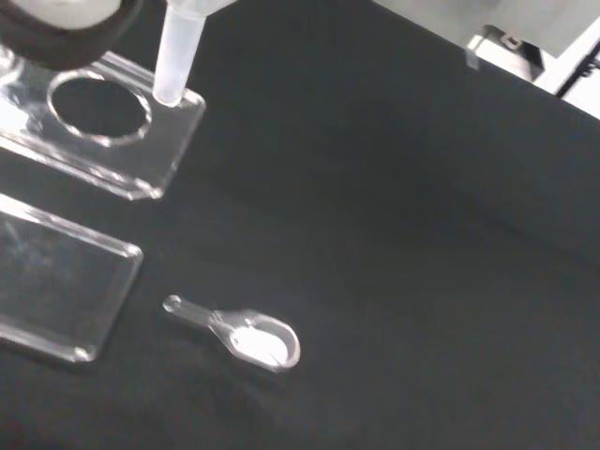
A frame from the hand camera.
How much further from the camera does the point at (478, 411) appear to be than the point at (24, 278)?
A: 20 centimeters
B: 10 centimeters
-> B: 10 centimeters
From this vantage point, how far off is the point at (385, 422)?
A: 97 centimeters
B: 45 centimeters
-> B: 45 centimeters
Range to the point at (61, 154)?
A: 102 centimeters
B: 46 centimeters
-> B: 46 centimeters
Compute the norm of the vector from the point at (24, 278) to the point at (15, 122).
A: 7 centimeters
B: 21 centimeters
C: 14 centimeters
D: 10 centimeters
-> C: 14 centimeters
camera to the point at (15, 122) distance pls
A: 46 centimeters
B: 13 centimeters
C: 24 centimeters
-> A: 46 centimeters
